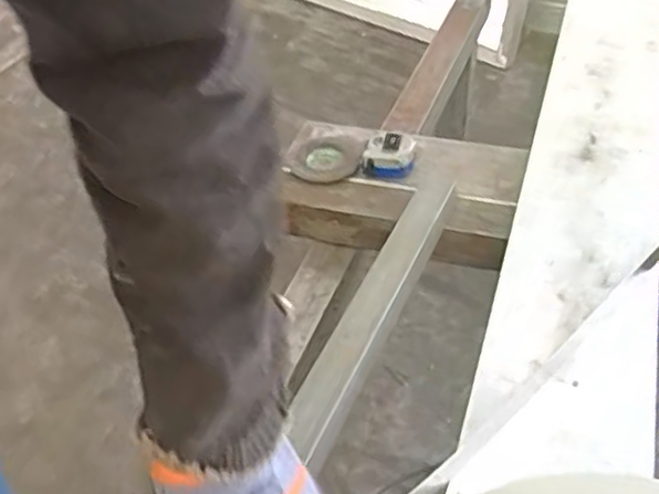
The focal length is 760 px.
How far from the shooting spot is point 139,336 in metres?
0.407

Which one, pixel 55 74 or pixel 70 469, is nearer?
pixel 55 74

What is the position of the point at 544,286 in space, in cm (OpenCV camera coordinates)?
(21.2, 3.9, 74.7)

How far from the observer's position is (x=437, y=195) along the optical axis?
94.1 centimetres

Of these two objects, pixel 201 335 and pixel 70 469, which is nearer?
pixel 201 335

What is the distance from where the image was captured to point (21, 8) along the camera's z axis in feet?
1.181

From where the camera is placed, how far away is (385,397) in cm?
148.0

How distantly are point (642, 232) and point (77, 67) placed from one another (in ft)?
2.055

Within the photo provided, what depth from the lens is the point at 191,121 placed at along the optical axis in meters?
0.360

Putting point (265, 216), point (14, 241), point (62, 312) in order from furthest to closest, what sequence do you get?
point (14, 241) > point (62, 312) > point (265, 216)

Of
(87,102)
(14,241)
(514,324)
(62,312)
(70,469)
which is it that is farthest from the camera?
(14,241)

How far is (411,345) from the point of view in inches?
61.74

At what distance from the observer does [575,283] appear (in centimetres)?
75.4

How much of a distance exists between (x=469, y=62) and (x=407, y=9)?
1.308 meters

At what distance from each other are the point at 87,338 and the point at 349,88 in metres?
1.251

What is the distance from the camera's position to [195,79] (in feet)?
1.133

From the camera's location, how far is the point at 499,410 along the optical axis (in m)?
0.652

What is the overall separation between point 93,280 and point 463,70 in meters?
0.923

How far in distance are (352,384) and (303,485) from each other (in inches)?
11.47

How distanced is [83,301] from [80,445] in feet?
1.180

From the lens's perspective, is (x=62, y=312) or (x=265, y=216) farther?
(x=62, y=312)

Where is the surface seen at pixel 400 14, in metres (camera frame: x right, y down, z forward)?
(0.255, -0.830, 2.695)

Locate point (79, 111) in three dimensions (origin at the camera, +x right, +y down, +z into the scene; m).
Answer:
(-0.121, -0.066, 0.369)
